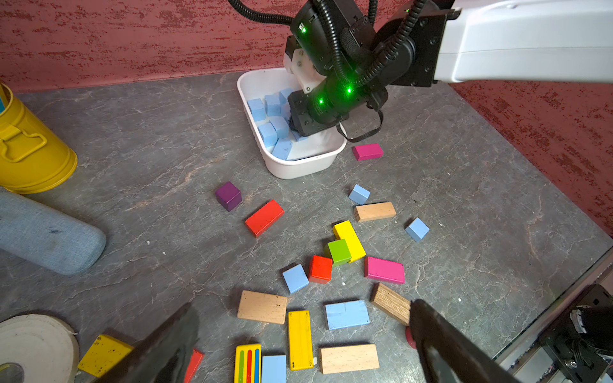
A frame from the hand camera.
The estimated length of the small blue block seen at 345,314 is 5.9 cm.
